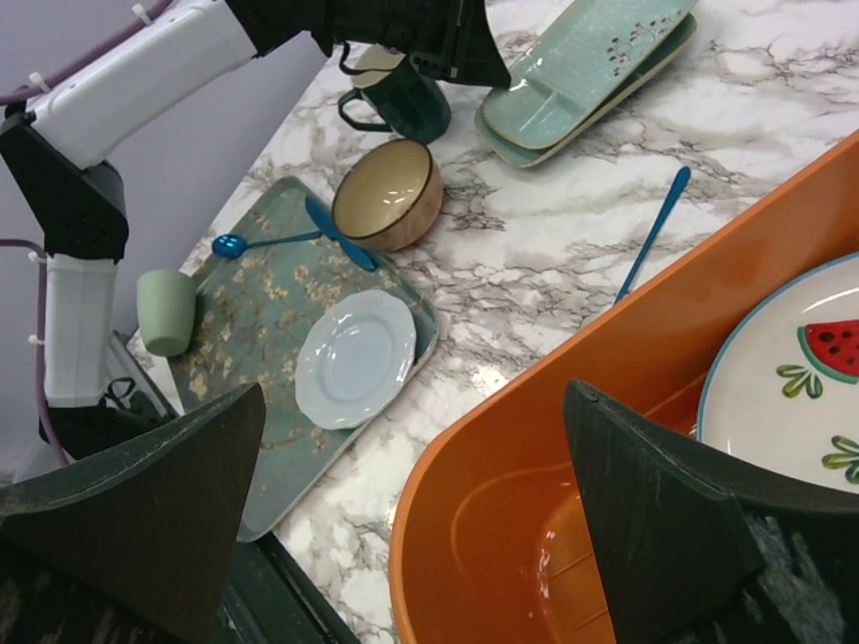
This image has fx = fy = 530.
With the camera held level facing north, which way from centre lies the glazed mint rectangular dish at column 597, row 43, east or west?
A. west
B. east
B. east

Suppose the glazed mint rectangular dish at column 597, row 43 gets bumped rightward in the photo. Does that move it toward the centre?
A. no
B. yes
A. no

